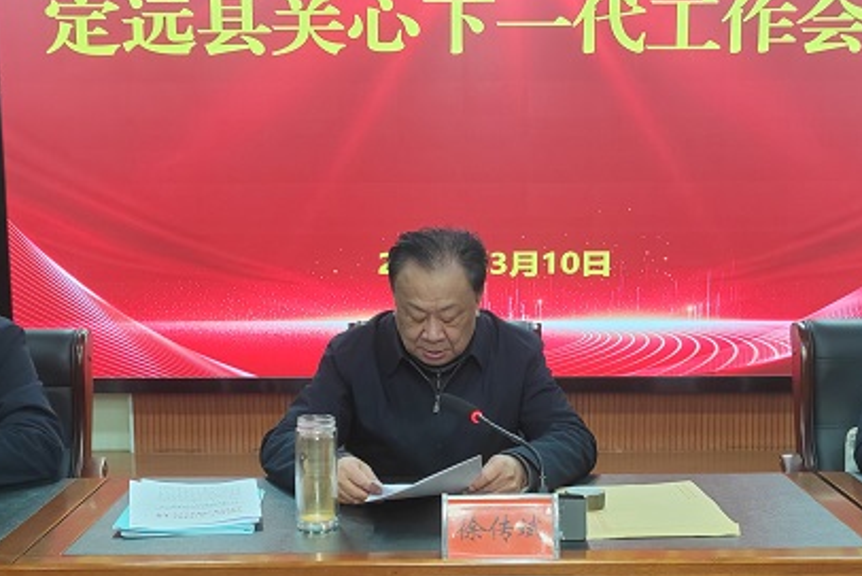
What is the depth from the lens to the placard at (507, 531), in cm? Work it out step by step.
Opposite edges: (442, 527), (558, 527)
Actual size across the line of sight ~ 17.3 cm
Size in pixels = 558 - 442 = 116 px
Focal length ~ 1330 px
Distance from the camera = focal length * actual size / size in pixels = 1330 * 17.3 / 116 = 198.4 cm
